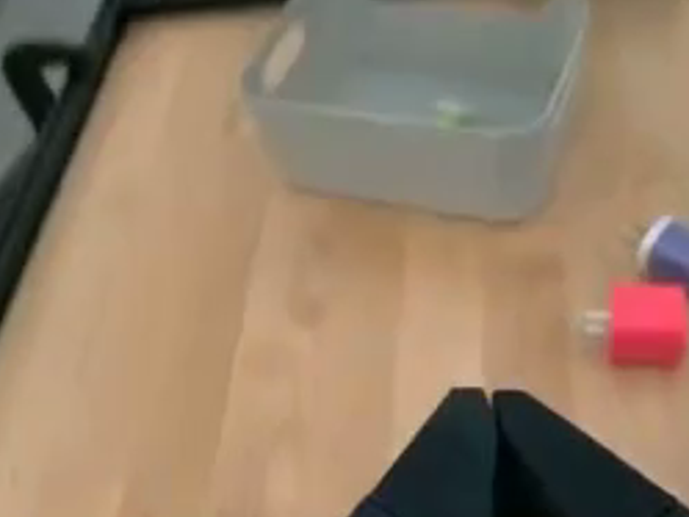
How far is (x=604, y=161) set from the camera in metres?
0.56

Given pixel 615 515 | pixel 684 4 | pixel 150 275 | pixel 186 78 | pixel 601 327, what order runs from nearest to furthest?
pixel 615 515
pixel 601 327
pixel 150 275
pixel 684 4
pixel 186 78

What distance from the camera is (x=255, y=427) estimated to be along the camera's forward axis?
490 millimetres

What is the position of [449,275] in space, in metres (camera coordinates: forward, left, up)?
(0.531, -0.063, -0.010)

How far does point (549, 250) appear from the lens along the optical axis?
0.53 meters

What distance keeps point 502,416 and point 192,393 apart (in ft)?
1.43

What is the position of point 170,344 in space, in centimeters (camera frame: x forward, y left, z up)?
(53.9, 10.2, -5.1)

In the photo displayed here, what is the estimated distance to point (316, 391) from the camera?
49.7 centimetres

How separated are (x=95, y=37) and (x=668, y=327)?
1.719 ft

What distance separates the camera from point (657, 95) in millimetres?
597

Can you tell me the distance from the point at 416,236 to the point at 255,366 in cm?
12.8

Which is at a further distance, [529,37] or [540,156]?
[529,37]

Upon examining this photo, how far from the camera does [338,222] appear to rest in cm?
57.8

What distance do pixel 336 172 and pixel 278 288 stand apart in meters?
0.08

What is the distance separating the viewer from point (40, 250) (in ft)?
2.03

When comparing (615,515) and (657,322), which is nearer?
(615,515)

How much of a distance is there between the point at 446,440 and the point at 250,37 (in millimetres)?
682

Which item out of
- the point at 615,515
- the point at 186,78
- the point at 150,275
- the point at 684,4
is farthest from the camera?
the point at 186,78

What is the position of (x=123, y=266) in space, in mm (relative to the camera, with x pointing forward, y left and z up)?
(590, 142, -5)

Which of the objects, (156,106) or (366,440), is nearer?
(366,440)

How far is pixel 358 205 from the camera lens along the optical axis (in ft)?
1.92

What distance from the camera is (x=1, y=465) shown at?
507 millimetres

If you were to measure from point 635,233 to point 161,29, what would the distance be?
447mm
